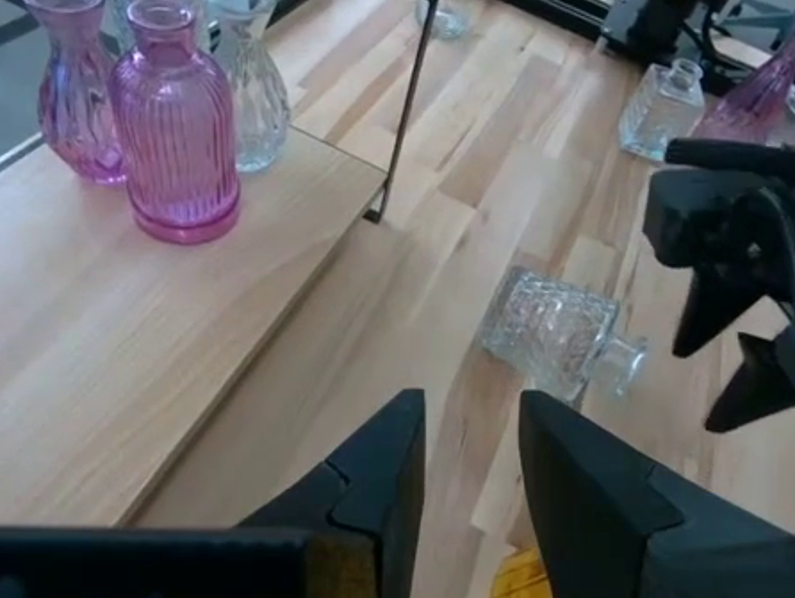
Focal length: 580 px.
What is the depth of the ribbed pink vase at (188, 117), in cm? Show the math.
Real span ≈ 5.8 cm
Edges: (118, 130), (232, 109)
Span in the image = √((232 − 118)² + (130 − 109)²) = 116 px
Depth = focal length × real span / span in the image = 580 × 5.8 / 116 = 29.0 cm
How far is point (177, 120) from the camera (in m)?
0.293
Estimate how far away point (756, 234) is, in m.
0.268
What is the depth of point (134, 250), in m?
0.341
